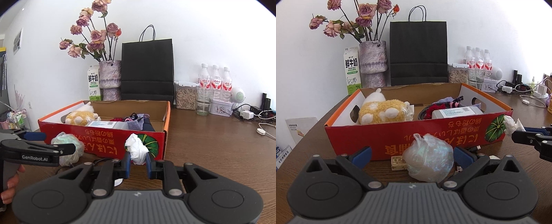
A string stretched from the jar at pixel (185, 98) to the red cardboard box at pixel (103, 139) would measure 17.4 inches.
The crumpled shiny plastic bag at pixel (78, 146) appears at a camera distance of 8.4 inches.
Going straight from the spot at pixel (212, 43) to the crumpled white tissue at pixel (138, 150) covers 26.7 inches.
The distance between the camera and the red cardboard box at pixel (103, 139) comes out to 8.8 inches.
Seen from the camera, the jar at pixel (185, 98) lies at a depth of 21.2 inches.
